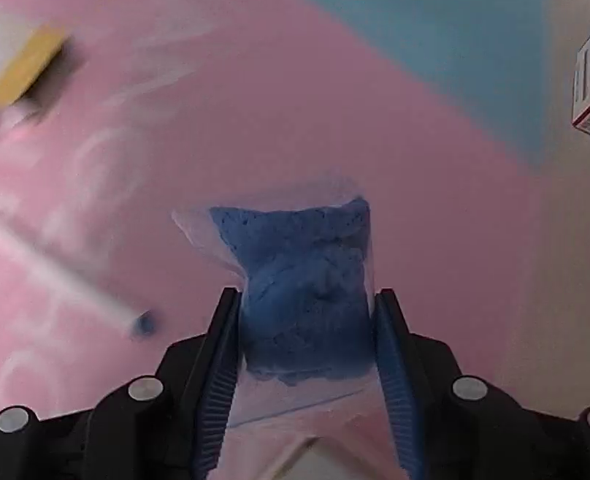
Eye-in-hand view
From this vantage point, how far off is the point at (431, 470), in centimeters? Number only. -> 6.7
Using depth, how far is the point at (124, 256) from the point at (242, 169), in centimeters? Number only. -> 7.4
Tell me the distance from the camera to the point at (502, 219). [centimeters] Number only. -> 20.3
